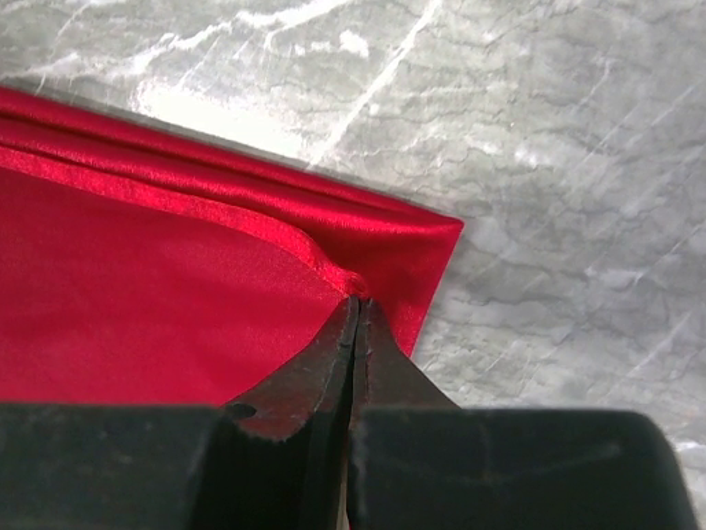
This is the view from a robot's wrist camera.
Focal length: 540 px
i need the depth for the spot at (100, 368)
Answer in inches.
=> 8.6 in
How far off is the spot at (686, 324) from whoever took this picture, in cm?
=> 16.6 cm
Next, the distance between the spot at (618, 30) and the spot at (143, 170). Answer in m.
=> 0.143 m
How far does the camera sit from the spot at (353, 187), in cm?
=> 16.6 cm
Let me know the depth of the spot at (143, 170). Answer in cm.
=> 17.1 cm
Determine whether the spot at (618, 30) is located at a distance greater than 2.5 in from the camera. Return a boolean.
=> true
